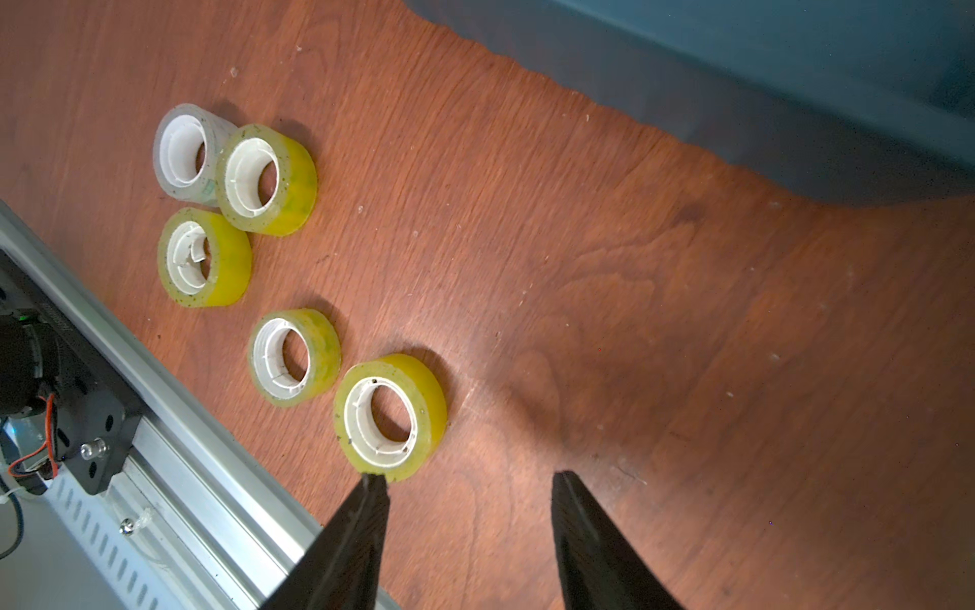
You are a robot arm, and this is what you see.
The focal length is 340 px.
How far ahead, along the approach direction, is the yellowish tape roll near (194, 225) from the gripper fingers?
A. 11.3 cm B. 19.0 cm
=> A. 11.3 cm
How far to the left or right of where the gripper is pointing is the yellowish tape roll near (194, 225)?
A. 14.9 cm to the right B. 14.9 cm to the left
=> B. 14.9 cm to the left
